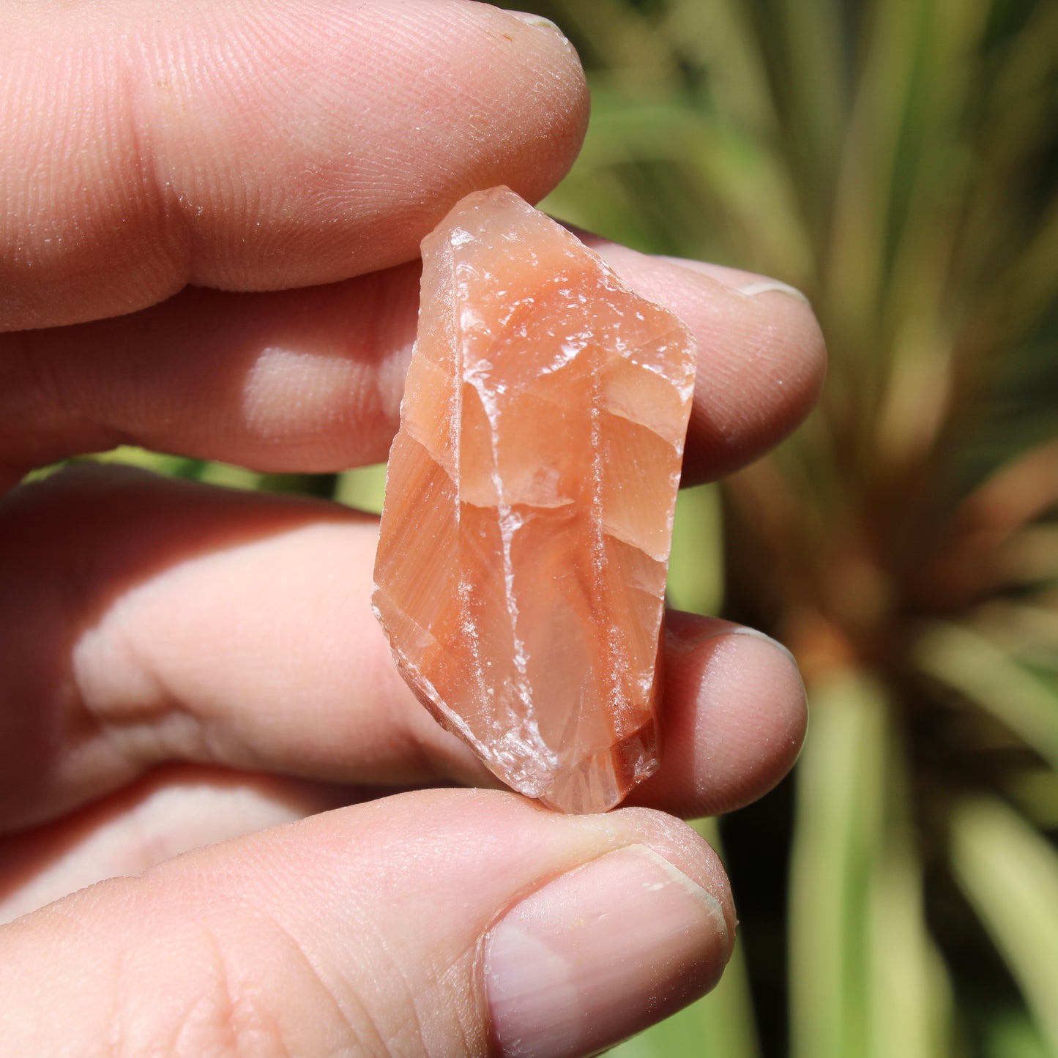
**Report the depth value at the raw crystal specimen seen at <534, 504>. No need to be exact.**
11 cm.

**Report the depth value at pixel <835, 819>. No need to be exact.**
15 cm.

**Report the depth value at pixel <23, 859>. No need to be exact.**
14 cm.

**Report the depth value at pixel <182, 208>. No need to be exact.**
12 cm.

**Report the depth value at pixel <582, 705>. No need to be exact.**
11 cm.

